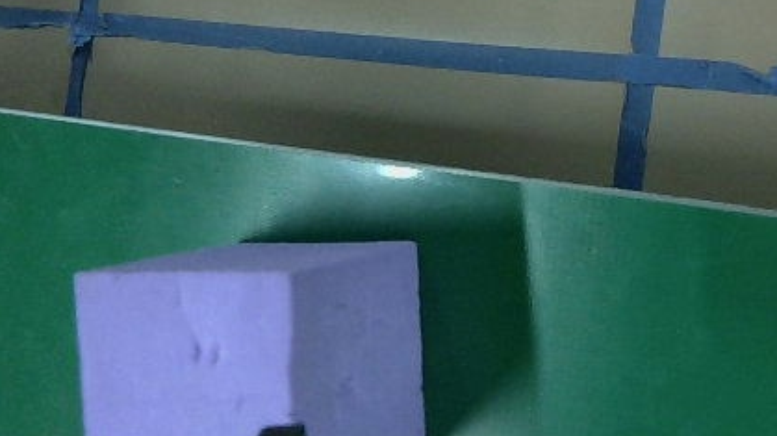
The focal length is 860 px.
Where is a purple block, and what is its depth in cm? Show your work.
Location: (208, 346)
Edge pixels: (84, 400), (419, 386)
Size in the image = sqrt((419 - 84)**2 + (400 - 386)**2) = 335 px
True size ~ 8.1 cm
Depth = focal length * true size / size in the image = 860 * 8.1 / 335 = 20.8 cm
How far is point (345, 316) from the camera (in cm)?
20.3
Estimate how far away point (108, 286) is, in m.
0.202
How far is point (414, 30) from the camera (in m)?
0.309
